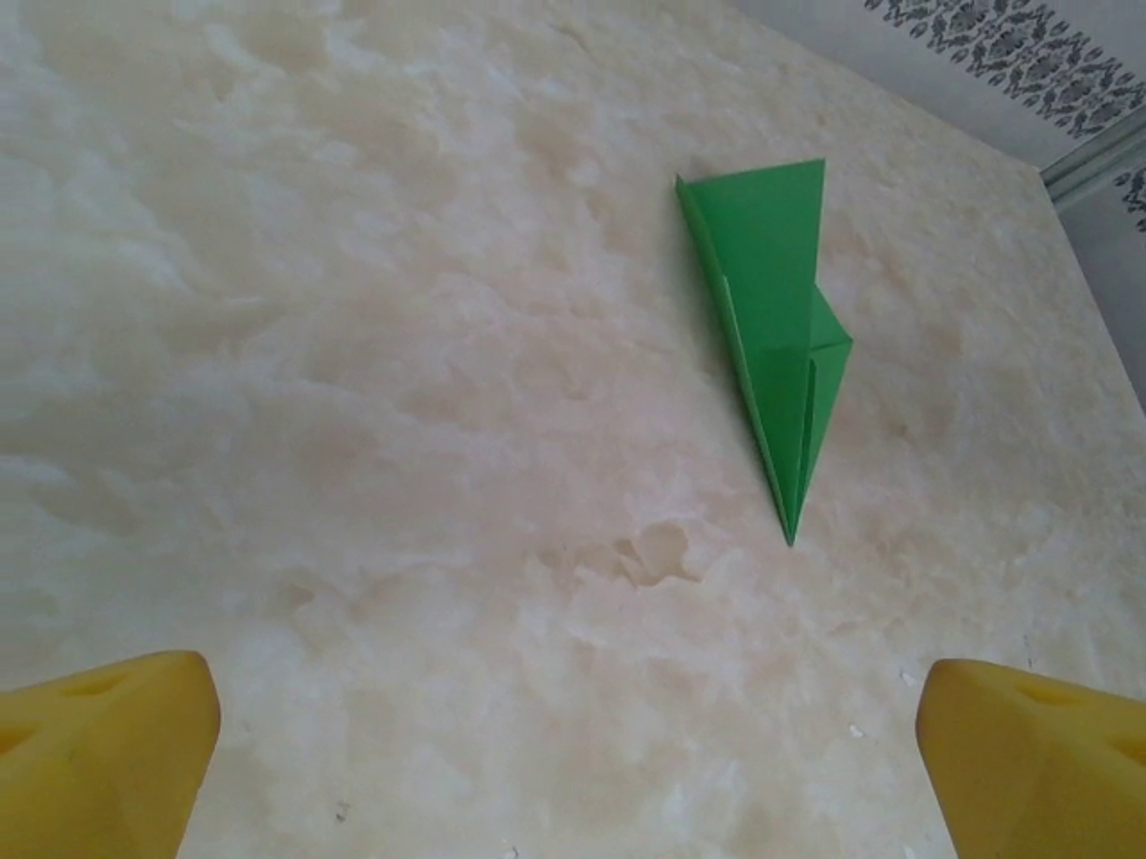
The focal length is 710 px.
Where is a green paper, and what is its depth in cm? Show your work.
Pixel: (754, 222)
Edges: (750, 172), (801, 508)
Size in pixels = √((801 - 750)² + (508 - 172)²) = 340 px
True size ≈ 17.8 cm
Distance = focal length · true size / size in pixels = 710 · 17.8 / 340 = 37.2 cm
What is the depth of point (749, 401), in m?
0.35
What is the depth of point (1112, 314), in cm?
72.9
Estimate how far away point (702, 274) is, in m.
0.39
